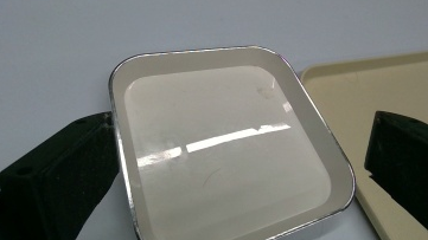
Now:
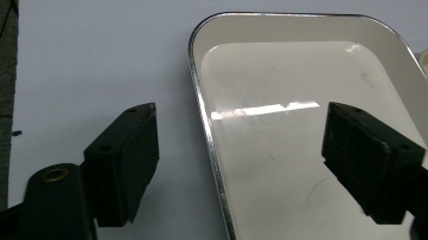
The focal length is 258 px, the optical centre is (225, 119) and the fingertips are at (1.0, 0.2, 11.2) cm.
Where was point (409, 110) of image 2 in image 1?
[297, 114]
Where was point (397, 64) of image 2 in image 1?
[285, 79]
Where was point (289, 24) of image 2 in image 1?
[192, 58]
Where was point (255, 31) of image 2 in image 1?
[166, 66]
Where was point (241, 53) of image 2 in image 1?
[157, 84]
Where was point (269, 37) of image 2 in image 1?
[180, 69]
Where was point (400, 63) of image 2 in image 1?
[286, 78]
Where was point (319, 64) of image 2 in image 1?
[222, 85]
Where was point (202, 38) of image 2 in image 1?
[120, 77]
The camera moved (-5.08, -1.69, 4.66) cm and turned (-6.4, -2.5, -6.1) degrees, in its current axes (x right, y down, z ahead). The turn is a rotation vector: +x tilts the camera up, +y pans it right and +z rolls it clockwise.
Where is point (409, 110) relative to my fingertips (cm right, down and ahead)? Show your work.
Same point in image 1: (297, 114)
Lens distortion: small
With the camera's turn undone = (297, 114) rotated by (6.4, 2.5, 6.1) degrees = (311, 93)
Parallax in x = 311 − 409 = -98 px
Pixels from centre = 311 − 225 = 86 px
Depth = (focal length × move right − pixels from centre × move ahead) ÷ parallax = (258 × (-5.08) − 86 × 4.66) ÷ (-98) = (-1310.64 − 400.76) ÷ (-98) = -1711.4 ÷ (-98) = 17.5 cm
Right of the camera = (x − centre x) × depth ÷ focal length = (409 − 225) × 17.5 ÷ 258 = 12.5 cm
Down from the camera = (y − centre y) × depth ÷ focal length = (110 − 119) × 17.5 ÷ 258 = -0.6 cm
Offset = (right, down, depth) − fingertips = (12.5, -0.6, 17.5) − (1.0, 0.2, 11.2) = (11.5, -0.8, 6.3) cm
Between the fingers? no
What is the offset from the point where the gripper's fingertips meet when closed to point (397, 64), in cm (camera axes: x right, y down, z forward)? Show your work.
Same point in image 1: (285, 79)
Lens distortion: small
With the camera's turn undone = (285, 79) rotated by (6.4, 2.5, 6.1) degrees = (304, 56)
Parallax in x = 304 − 397 = -93 px
Pixels from centre = 304 − 225 = 79 px
Depth = (focal length × move right − pixels from centre × move ahead) ÷ parallax = (258 × (-5.08) − 79 × 4.66) ÷ (-93) = (-1310.64 − 368.14) ÷ (-93) = -1678.78 ÷ (-93) = 18.1 cm
Right of the camera = (x − centre x) × depth ÷ focal length = (397 − 225) × 18.1 ÷ 258 = 12.1 cm
Down from the camera = (y − centre y) × depth ÷ focal length = (64 − 119) × 18.1 ÷ 258 = -3.9 cm
Offset = (right, down, depth) − fingertips = (12.1, -3.9, 18.1) − (1.0, 0.2, 11.2) = (11.1, -4.1, 6.9) cm
Between the fingers? no
